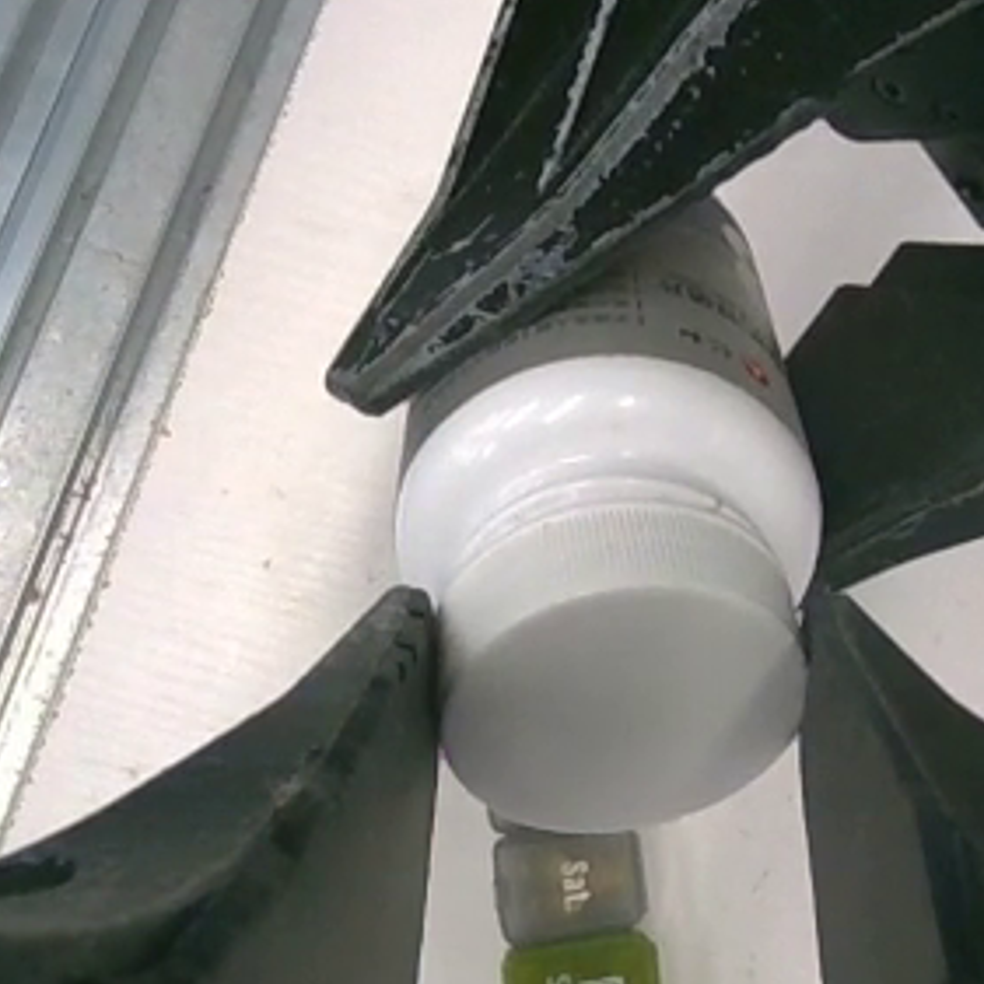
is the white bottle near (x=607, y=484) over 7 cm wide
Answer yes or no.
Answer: no
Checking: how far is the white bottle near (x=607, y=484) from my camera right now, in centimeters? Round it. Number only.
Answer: 14
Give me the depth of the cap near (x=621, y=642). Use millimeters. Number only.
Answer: 134
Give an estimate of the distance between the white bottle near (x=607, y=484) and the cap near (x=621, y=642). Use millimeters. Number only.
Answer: 17
